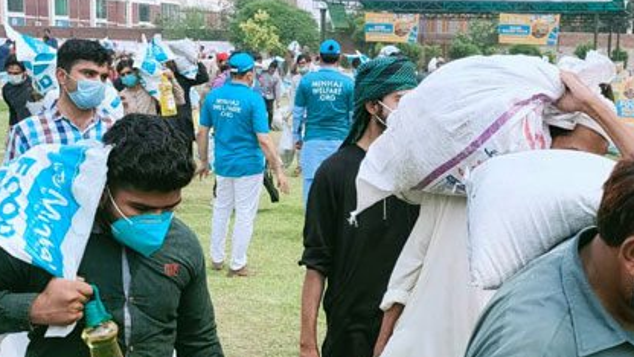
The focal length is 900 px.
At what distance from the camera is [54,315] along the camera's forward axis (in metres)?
2.21

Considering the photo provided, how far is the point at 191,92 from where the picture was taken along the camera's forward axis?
12.6 meters

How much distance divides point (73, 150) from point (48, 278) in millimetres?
343

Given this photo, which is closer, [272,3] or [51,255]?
[51,255]

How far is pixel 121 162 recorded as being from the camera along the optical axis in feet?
7.72

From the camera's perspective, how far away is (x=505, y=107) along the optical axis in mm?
2264

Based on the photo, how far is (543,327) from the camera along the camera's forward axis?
1.38m

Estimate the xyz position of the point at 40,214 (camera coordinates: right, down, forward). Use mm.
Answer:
(-690, 90, 2265)

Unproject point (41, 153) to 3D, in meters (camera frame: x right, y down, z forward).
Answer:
(-0.71, -0.06, 2.36)

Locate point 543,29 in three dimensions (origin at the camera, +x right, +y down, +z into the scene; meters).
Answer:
(7.62, -5.00, 30.20)

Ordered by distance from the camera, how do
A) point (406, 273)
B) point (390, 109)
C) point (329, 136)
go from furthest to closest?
point (329, 136) > point (390, 109) > point (406, 273)

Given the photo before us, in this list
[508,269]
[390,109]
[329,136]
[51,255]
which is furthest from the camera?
[329,136]

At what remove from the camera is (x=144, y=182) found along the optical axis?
234 cm

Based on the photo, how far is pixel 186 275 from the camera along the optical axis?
8.40ft

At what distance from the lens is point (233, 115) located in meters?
7.67

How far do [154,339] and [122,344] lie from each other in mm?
102

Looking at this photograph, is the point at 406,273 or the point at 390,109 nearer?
the point at 406,273

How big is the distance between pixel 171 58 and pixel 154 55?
0.63 metres

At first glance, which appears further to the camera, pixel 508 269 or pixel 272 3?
pixel 272 3

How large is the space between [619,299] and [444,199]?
109 centimetres

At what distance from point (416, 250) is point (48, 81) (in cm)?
298

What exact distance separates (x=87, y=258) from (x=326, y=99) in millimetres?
6040

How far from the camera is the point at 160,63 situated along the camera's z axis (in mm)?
10126
